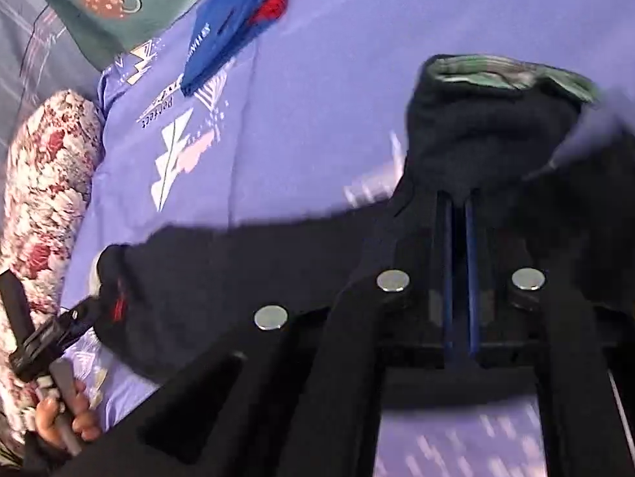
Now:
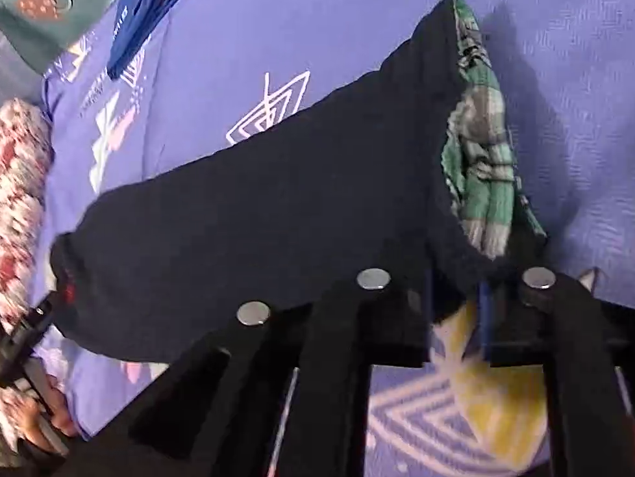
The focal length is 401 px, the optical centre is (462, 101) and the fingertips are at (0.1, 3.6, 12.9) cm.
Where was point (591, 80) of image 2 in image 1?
out of view
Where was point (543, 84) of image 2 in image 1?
out of view
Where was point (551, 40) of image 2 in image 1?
out of view
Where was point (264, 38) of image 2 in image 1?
[375, 91]
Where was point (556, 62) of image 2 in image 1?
out of view
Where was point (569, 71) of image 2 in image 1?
out of view
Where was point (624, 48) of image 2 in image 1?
out of view
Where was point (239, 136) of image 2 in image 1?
[363, 197]
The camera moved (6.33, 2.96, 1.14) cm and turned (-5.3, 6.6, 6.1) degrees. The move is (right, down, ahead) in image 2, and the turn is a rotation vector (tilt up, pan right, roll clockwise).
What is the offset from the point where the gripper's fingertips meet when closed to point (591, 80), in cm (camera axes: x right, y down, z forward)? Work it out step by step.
Same point in image 1: out of view, so can't triangulate
Depth ≈ 16.1 cm
Right of the camera ≈ 5.4 cm
Down from the camera ≈ -0.9 cm
Offset = (right, down, depth) − fingertips = (5.4, -0.9, 16.1) − (0.1, 3.6, 12.9) = (5.3, -4.5, 3.2) cm
Between the fingers? no
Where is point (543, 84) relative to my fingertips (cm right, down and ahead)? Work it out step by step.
Same point in image 1: out of view, so can't triangulate
Depth ≈ 17.3 cm
Right of the camera = (x − centre x) × depth ÷ focal length = (543 − 462) × 17.3 ÷ 401 = 3.5 cm
Down from the camera = (y − centre y) × depth ÷ focal length = (84 − 101) × 17.3 ÷ 401 = -0.7 cm
Offset = (right, down, depth) − fingertips = (3.5, -0.7, 17.3) − (0.1, 3.6, 12.9) = (3.4, -4.3, 4.4) cm
Between the fingers? no
